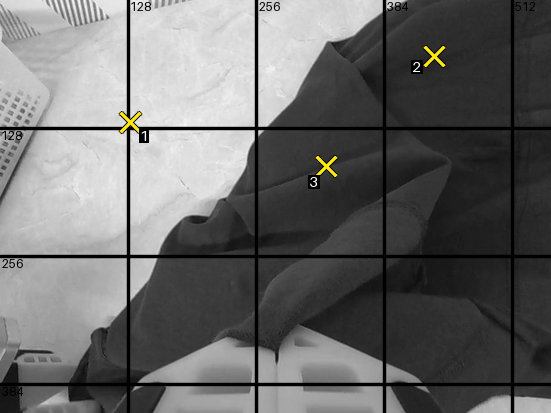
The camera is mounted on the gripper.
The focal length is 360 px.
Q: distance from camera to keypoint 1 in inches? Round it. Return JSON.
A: {"estimate_in": 18}
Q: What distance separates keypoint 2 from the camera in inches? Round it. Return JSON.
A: {"estimate_in": 11}
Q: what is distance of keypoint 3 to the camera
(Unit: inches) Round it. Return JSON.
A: {"estimate_in": 11}
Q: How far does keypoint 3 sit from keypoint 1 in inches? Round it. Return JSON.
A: {"estimate_in": 11}
